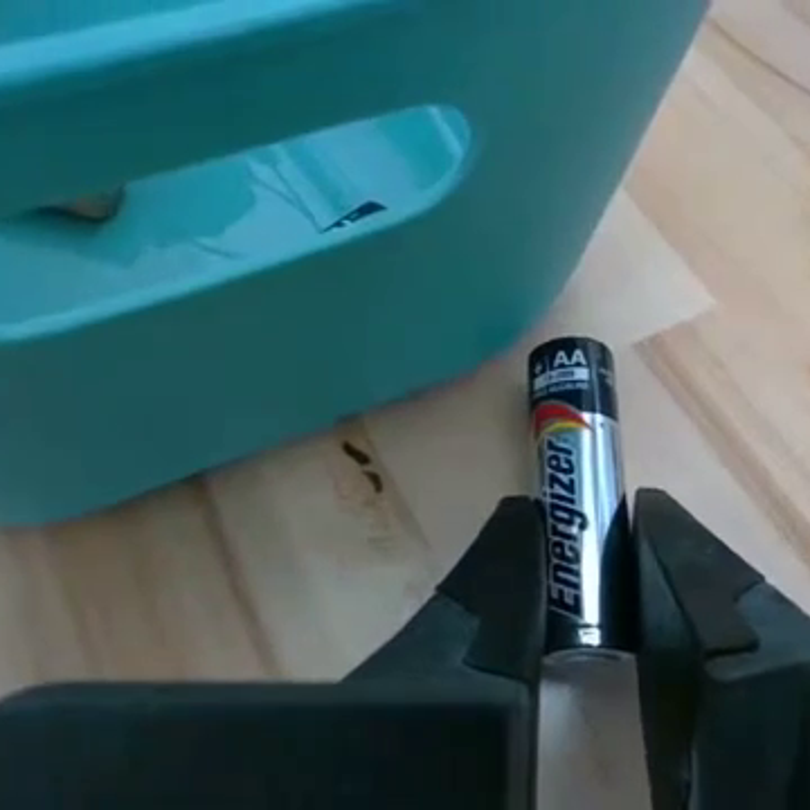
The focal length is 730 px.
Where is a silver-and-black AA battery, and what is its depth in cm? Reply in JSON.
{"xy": [572, 428], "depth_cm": 10.5}
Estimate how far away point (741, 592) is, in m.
0.07
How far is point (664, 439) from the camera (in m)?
0.12
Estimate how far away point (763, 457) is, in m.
0.12
